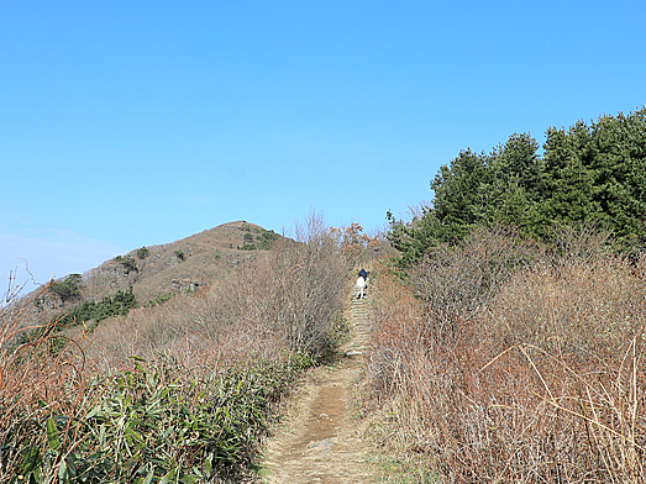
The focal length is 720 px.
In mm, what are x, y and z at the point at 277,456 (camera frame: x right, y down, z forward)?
(-646, 3114, 10580)

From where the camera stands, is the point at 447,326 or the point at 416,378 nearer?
the point at 416,378

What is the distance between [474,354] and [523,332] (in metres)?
2.53

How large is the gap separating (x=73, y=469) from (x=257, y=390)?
7.96 meters

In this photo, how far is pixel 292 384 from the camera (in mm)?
15603

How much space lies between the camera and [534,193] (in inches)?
1034

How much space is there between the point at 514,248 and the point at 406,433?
984cm

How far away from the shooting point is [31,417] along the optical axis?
3.69 metres

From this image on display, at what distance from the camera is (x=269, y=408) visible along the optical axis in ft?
41.4

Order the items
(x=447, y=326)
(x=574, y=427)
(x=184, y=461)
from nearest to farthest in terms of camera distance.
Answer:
1. (x=574, y=427)
2. (x=184, y=461)
3. (x=447, y=326)

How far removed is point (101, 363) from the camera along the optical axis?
22.8ft

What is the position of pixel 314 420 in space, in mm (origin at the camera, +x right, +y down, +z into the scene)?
(-142, 3329, 13520)

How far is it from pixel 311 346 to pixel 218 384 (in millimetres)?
10876

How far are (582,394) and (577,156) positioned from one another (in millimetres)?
20130

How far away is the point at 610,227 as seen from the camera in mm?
21690

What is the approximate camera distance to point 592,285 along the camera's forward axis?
11919 mm

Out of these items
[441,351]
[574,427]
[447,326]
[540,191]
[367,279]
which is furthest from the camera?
[367,279]

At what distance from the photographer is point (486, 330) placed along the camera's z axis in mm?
11763

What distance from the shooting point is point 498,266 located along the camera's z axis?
1680 cm

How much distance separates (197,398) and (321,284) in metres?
12.7

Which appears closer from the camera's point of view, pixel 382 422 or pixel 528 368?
pixel 528 368

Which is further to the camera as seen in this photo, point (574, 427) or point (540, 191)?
point (540, 191)

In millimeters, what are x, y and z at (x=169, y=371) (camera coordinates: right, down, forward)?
(-1801, 1540, 8804)
